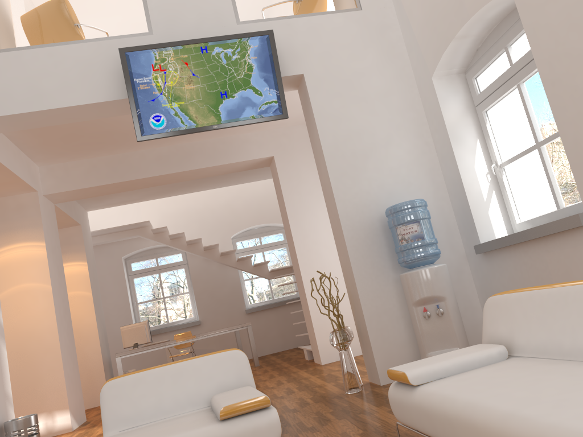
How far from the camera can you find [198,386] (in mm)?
3086

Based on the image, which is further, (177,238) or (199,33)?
(177,238)

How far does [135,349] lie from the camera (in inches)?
323

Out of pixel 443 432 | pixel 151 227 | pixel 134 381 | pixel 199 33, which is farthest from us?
pixel 151 227

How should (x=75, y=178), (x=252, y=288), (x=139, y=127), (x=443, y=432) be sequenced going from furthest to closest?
(x=252, y=288)
(x=75, y=178)
(x=139, y=127)
(x=443, y=432)

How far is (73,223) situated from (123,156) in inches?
85.8

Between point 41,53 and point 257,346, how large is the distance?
744 centimetres

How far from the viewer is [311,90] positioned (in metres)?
4.89

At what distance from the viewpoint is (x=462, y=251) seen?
4780 millimetres

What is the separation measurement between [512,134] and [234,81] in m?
2.66

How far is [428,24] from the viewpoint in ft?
15.2

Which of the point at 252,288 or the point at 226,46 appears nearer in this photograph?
the point at 226,46

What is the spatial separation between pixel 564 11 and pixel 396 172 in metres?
2.05

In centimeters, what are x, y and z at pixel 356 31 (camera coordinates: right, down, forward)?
(65, -189, 510)

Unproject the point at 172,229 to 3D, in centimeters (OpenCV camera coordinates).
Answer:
(-253, 22, 1077)

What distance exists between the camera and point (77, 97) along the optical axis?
4527 millimetres

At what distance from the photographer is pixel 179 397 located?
9.95ft

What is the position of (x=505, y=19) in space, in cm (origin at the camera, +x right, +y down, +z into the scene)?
(175, -163, 413)

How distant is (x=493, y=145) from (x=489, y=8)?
1.23 m

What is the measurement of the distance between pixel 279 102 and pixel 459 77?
174cm

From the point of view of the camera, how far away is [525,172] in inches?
186

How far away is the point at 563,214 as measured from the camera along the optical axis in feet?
12.8

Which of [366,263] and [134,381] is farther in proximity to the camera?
[366,263]
